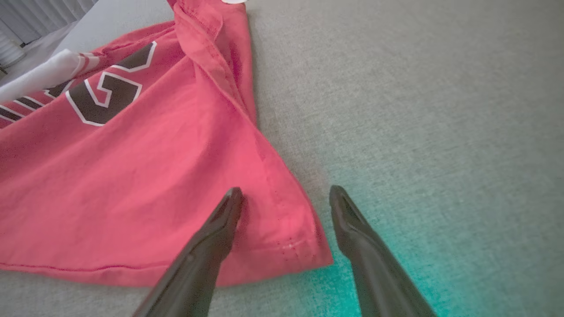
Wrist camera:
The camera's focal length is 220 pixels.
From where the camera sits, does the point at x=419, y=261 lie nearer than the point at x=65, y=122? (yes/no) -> Yes
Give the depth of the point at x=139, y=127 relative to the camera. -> Roughly 15.0 centimetres
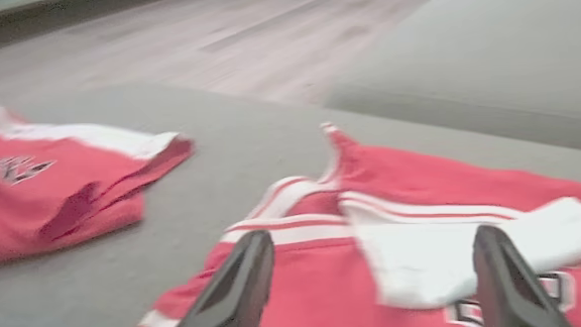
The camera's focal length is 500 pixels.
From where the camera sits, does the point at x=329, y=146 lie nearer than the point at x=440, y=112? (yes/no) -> Yes
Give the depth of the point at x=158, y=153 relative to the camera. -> Roughly 38.7 centimetres
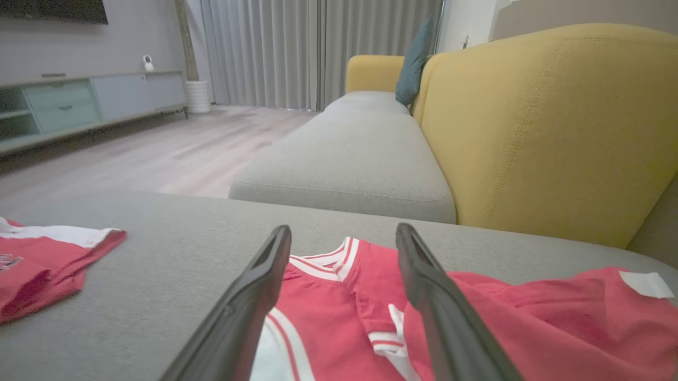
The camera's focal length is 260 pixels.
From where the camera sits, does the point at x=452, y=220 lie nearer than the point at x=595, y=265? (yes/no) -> No
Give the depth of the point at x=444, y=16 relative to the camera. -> Roughly 271.7 centimetres
